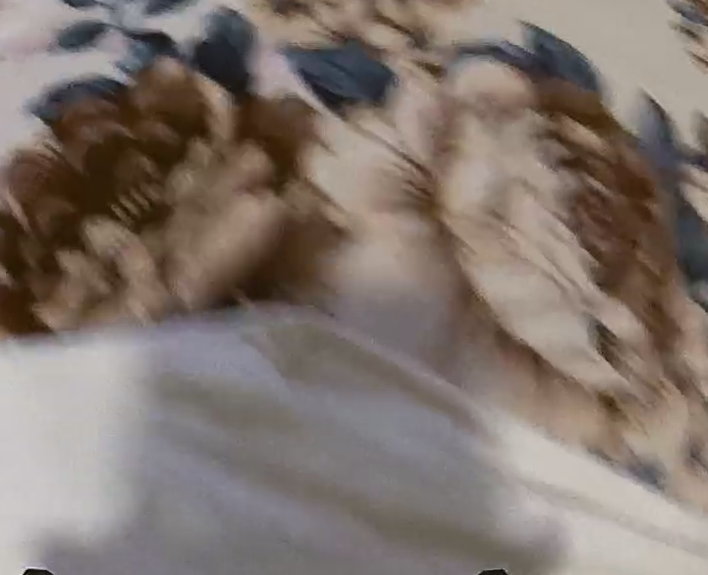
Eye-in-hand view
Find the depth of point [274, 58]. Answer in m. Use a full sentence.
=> The z-distance from the camera to point [274, 58] is 0.228 m.
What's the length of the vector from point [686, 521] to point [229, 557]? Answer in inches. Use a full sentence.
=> Point [686, 521] and point [229, 557] are 7.2 in apart.
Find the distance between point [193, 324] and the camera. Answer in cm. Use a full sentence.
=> The distance from the camera to point [193, 324] is 18.5 cm.
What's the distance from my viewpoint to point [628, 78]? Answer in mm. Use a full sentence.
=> Looking through the camera, point [628, 78] is about 274 mm away.
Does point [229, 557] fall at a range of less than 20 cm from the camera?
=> Yes
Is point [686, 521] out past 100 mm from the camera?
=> Yes
